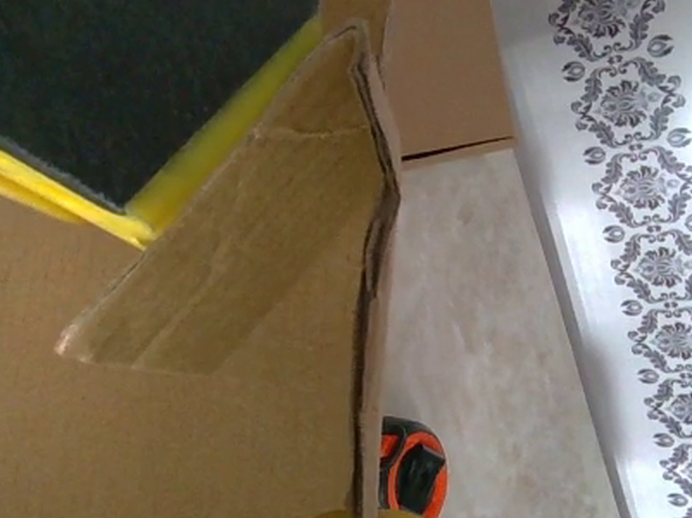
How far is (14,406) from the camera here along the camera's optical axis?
0.151 meters

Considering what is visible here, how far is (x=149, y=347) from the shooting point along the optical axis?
139 mm

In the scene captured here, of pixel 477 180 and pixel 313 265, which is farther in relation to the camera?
pixel 477 180

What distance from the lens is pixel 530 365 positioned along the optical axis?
0.460 m

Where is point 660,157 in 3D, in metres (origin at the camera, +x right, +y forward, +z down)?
(0.208, 0.448, -0.067)

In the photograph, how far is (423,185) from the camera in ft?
1.266

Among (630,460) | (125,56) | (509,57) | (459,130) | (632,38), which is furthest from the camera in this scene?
(630,460)

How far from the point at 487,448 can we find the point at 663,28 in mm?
279

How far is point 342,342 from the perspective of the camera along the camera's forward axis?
0.126 meters

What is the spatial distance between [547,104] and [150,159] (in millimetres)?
451

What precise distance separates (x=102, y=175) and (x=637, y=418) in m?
0.556

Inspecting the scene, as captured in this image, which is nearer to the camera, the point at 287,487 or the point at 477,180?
the point at 287,487

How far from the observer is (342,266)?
12.9 cm

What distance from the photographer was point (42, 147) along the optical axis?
0.184 ft

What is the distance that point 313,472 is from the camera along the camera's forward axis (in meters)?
0.122

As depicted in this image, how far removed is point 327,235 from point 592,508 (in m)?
0.478

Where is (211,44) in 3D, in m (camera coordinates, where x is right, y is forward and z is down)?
(-0.013, 0.069, -0.021)

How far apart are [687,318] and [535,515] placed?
17.9cm

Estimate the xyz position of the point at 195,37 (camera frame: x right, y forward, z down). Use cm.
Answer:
(-1.4, 6.7, -2.1)

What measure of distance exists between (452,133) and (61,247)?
0.203 metres

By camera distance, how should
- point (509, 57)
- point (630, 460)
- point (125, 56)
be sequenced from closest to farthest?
point (125, 56), point (509, 57), point (630, 460)

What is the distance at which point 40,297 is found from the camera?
15.7 centimetres
